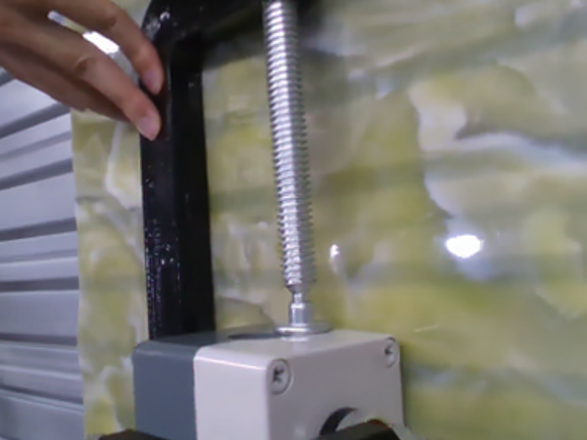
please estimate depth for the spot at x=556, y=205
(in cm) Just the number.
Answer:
24.1
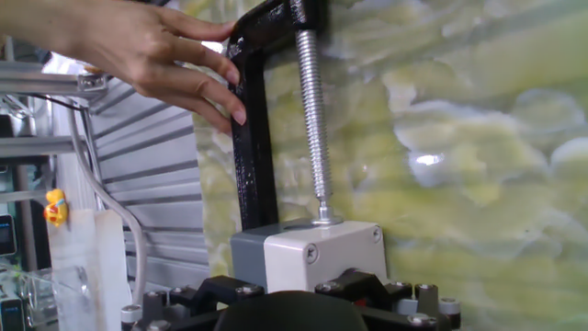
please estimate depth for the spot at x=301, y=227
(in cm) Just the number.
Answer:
28.3
